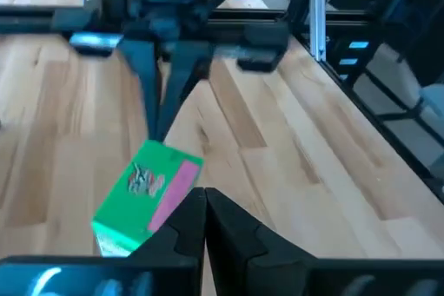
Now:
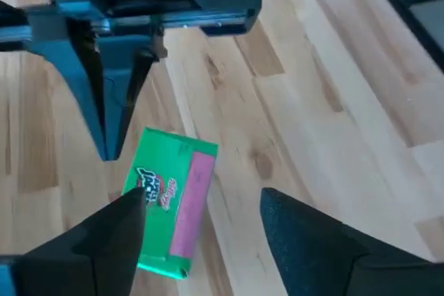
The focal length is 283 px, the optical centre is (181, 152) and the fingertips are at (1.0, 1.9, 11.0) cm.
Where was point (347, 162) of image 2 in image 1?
[324, 228]
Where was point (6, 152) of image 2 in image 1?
[2, 189]
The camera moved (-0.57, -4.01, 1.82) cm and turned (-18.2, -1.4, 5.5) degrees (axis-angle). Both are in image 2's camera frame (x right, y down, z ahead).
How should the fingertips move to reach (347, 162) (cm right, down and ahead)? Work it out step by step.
In image 1: (324, 228)
Lens distortion: small
With the camera's turn undone = (324, 228) rotated by (18.2, 1.4, -5.5) degrees = (331, 123)
Disparity in y = 123 - 162 = -39 px
Pixels from centre = 123 - 152 = -29 px
Depth = (focal length · move down - pixels from centre · move ahead) / disparity = (283 · (-4.01) - (-29) · 1.82) / (-39) = (-1134.83 - (-52.78)) / (-39) = -1082.05 / (-39) = 27.7 cm
Right of the camera ≈ 16.4 cm
Down from the camera ≈ 1.0 cm
From the fingertips = (right, down, depth) - fingertips = (16.4, 1.0, 27.7) - (1.0, 1.9, 11.0) = (15.4, -0.9, 16.7) cm
Between the fingers? no
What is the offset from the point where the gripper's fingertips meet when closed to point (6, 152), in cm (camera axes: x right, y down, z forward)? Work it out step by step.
In image 1: (2, 189)
Lens distortion: small
With the camera's turn undone = (2, 189) rotated by (18.2, 1.4, -5.5) degrees = (12, 115)
Disparity in y = 115 - 152 = -37 px
Pixels from centre = 115 - 152 = -37 px
Depth = (focal length · move down - pixels from centre · move ahead) / disparity = (283 · (-4.01) - (-37) · 1.82) / (-37) = (-1134.83 - (-67.34)) / (-37) = -1067.49 / (-37) = 28.9 cm
Right of the camera ≈ -18.1 cm
Down from the camera ≈ 0.0 cm
From the fingertips = (right, down, depth) - fingertips = (-18.1, 0.0, 28.9) - (1.0, 1.9, 11.0) = (-19.1, -1.9, 17.9) cm
Between the fingers? no
